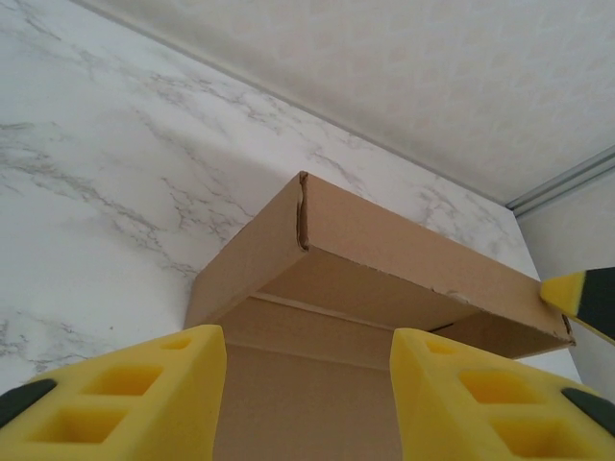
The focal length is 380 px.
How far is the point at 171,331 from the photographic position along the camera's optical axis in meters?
0.286

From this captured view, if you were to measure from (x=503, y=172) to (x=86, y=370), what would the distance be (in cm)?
80.9

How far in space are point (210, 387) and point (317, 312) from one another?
0.284 metres

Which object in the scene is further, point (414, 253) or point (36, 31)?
point (36, 31)

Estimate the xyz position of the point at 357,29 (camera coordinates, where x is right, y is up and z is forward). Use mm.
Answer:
(63, 244, 457)

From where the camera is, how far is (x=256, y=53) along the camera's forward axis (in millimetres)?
478

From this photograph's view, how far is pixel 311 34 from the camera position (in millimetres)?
460

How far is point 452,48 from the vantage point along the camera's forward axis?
1.601 feet

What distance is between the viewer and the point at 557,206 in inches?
30.60

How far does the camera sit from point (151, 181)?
1.106 ft

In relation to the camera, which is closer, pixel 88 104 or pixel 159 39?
pixel 88 104

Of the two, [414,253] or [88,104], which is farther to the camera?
[88,104]

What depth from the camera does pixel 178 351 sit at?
7.5cm

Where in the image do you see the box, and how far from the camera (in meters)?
(405,240), 0.238 meters

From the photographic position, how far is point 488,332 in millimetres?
351

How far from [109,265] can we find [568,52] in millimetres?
613

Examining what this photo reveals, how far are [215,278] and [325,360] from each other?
0.470 feet

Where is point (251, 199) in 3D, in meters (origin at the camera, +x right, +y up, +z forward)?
(-0.057, 0.031, 0.394)
